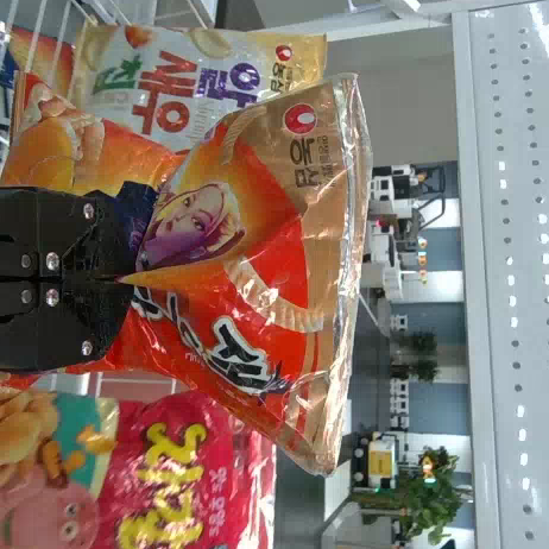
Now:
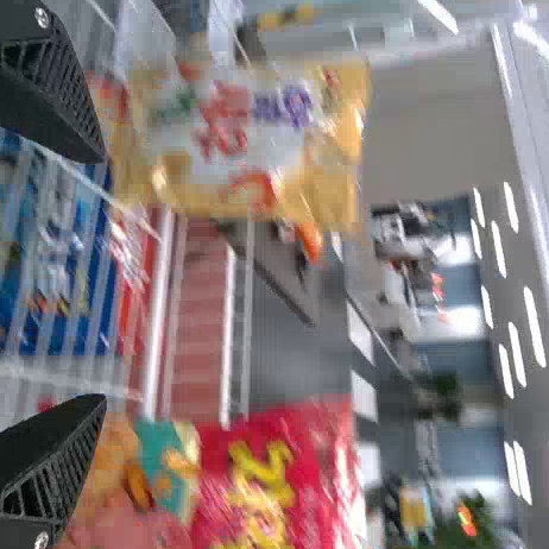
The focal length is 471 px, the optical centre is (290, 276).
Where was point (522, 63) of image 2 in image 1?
[478, 54]
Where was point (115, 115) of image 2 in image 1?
[59, 78]
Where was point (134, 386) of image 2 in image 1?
hidden
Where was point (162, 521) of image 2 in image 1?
[72, 492]
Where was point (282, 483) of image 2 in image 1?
[194, 463]
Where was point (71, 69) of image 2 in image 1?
moved
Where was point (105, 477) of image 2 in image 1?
[20, 448]
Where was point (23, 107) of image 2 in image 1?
moved
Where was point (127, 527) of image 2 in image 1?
[41, 497]
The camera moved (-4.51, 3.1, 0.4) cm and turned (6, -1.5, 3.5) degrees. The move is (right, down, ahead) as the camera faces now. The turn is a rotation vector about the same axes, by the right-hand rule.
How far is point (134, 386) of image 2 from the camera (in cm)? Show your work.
Match in image 1: hidden, so can't triangulate
Estimated depth ≈ 42.9 cm
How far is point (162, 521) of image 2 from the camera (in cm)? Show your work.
Match in image 1: (72, 492)
Lens distortion: small
Corrected for the turn = (72, 492) rotated by (-6, 1.5, -3.5) degrees = (90, 565)
Shift in x = 90 - 162 = -72 px
Pixels from centre = 90 - 290 = -200 px
Depth = (focal length × move right - pixels from centre × move ahead) / shift = (471 × (-4.51) - (-200) × 0.4) / (-72) = (-2124.21 - (-80)) / (-72) = -2044.21 / (-72) = 28.4 cm
